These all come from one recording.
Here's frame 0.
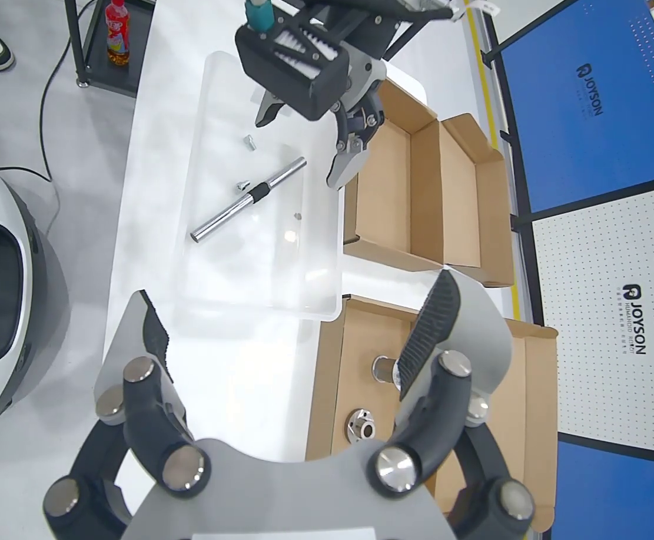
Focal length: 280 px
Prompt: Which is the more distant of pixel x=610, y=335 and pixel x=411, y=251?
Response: Pixel x=610, y=335

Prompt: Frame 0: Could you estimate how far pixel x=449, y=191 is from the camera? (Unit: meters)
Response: About 0.590 m

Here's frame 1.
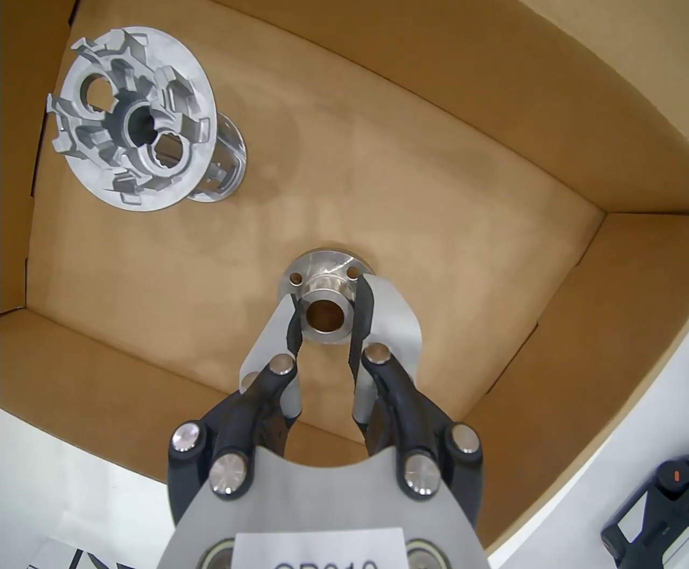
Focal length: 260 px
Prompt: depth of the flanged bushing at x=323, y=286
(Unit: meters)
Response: About 0.126 m

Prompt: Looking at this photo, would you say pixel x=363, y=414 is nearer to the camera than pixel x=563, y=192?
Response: Yes

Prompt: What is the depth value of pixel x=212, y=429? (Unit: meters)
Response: About 0.070 m

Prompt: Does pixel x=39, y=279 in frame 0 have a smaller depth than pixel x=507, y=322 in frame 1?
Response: No

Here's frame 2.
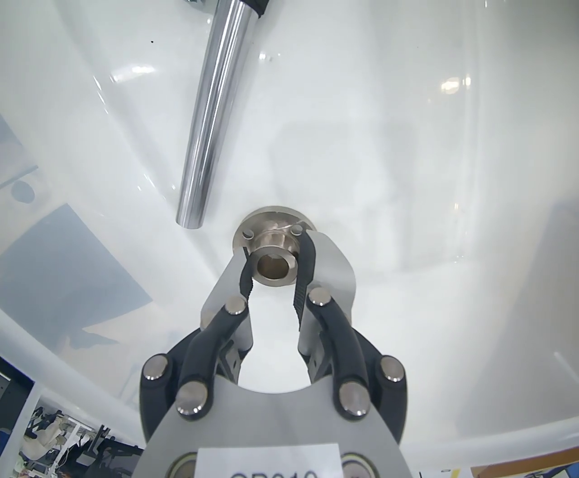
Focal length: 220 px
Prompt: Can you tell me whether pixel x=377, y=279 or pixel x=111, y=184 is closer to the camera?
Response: Pixel x=111, y=184

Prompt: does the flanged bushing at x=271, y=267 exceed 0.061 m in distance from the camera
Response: Yes

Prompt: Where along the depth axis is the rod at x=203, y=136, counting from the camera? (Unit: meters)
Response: About 0.112 m

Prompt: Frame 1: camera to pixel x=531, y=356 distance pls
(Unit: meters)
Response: About 0.160 m

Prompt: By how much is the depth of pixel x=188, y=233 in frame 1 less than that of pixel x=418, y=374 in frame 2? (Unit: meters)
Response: 0.070 m

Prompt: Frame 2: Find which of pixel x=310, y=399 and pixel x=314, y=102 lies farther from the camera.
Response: Pixel x=314, y=102

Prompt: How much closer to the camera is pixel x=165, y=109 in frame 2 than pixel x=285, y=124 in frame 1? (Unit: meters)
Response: 0.021 m

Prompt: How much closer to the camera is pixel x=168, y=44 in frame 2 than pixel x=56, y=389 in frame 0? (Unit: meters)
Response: 0.604 m

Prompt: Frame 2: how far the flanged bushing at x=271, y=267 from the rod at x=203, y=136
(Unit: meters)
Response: About 0.084 m

